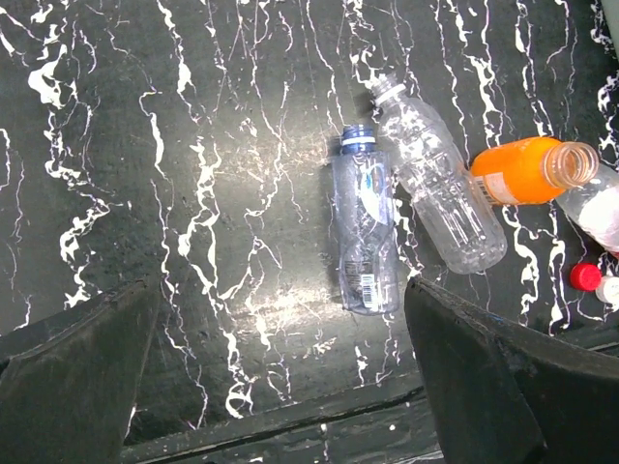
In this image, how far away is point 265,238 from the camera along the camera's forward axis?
0.42 meters

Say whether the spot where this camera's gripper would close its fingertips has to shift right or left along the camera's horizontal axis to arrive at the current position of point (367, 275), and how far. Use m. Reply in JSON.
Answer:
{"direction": "right", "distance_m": 0.063}

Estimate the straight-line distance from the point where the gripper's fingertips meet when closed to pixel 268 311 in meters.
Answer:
0.28

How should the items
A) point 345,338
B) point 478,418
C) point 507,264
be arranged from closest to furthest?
1. point 478,418
2. point 345,338
3. point 507,264

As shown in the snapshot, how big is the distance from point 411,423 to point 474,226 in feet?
0.75

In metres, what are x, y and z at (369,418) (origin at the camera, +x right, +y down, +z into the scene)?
(0.065, 0.202, 0.454)

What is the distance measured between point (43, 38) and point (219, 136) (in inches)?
7.16

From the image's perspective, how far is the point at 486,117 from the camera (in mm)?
472

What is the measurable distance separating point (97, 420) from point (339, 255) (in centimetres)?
32.3

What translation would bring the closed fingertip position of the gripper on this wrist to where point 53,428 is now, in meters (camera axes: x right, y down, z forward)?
(-0.043, 0.022, -0.066)

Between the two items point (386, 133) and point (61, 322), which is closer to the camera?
point (61, 322)

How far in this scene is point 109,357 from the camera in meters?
0.11

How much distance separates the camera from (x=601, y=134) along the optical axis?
1.661 ft

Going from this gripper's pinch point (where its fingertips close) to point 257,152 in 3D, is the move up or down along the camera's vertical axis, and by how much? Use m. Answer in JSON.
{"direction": "up", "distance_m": 0.099}

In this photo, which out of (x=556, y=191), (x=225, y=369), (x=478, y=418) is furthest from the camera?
(x=225, y=369)

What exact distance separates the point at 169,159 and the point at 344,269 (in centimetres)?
19.9

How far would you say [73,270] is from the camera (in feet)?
1.25

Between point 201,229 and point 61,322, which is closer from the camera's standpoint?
point 61,322

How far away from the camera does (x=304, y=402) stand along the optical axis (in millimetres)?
435

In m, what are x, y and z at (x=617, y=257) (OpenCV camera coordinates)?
(0.346, 0.029, 0.484)

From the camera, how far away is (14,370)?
0.07 metres

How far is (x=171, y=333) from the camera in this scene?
15.85 inches

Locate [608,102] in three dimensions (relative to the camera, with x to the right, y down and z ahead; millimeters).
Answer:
(351, -152, 507)

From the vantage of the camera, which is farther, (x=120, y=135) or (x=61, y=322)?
(x=120, y=135)

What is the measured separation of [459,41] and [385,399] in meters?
0.40

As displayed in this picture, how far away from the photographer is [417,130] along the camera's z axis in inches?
16.34

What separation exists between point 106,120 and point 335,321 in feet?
0.99
